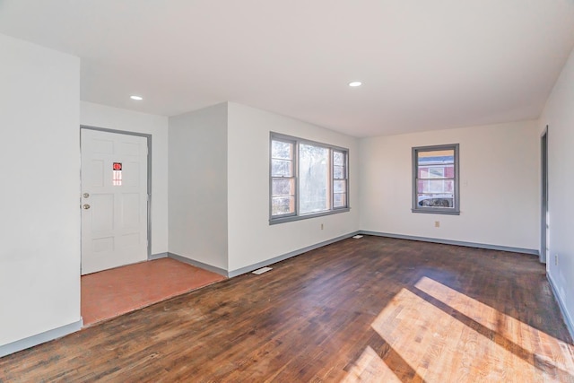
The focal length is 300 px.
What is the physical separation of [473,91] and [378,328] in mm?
3007

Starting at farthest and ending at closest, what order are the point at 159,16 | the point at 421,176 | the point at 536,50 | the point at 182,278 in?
the point at 421,176, the point at 182,278, the point at 536,50, the point at 159,16

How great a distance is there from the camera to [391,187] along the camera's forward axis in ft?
22.5

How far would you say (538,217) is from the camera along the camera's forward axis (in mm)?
5254

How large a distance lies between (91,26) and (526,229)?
6.87m

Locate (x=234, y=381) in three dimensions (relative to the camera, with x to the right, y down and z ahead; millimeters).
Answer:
(-344, 1245, 1934)

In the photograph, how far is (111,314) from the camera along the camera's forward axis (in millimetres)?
2896

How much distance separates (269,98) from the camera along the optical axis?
3.86 metres

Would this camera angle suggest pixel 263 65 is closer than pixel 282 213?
Yes

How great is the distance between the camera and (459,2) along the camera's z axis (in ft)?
6.03

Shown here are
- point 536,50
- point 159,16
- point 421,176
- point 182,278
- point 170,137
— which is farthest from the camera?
point 421,176

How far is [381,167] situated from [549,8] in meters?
5.16

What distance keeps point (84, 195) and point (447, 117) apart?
18.9 feet

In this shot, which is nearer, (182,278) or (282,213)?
(182,278)

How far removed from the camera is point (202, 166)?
438cm

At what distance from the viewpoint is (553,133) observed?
11.4 ft

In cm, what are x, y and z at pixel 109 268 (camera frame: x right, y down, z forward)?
(-261, 114, 436)

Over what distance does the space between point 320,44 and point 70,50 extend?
211cm

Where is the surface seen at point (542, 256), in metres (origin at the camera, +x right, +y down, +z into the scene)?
(4.14, 1.06, 4.79)

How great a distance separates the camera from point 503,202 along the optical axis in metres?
5.57

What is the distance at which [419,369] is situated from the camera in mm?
2043

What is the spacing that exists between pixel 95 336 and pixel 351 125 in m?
4.92

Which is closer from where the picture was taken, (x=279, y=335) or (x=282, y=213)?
(x=279, y=335)
